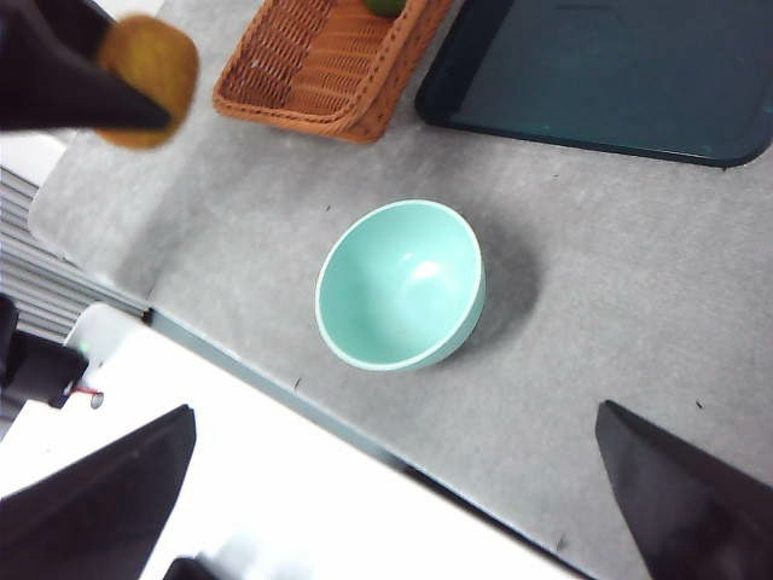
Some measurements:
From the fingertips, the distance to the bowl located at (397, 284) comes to 28.7 centimeters.
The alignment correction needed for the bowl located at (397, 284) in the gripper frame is 0.1 centimeters to the right and 7.3 centimeters down.
